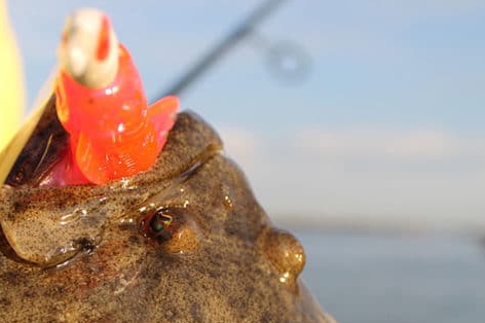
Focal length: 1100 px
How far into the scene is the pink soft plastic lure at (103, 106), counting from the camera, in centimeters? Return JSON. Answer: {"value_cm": 23.8}
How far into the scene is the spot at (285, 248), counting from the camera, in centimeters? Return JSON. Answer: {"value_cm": 27.4}
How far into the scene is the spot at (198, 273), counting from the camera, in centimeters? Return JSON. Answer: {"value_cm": 25.8}
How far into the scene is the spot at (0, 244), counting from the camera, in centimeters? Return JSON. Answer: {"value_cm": 25.4}
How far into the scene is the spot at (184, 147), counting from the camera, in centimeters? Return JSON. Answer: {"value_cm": 27.2}
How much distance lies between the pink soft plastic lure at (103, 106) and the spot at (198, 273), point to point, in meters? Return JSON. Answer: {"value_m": 0.046}
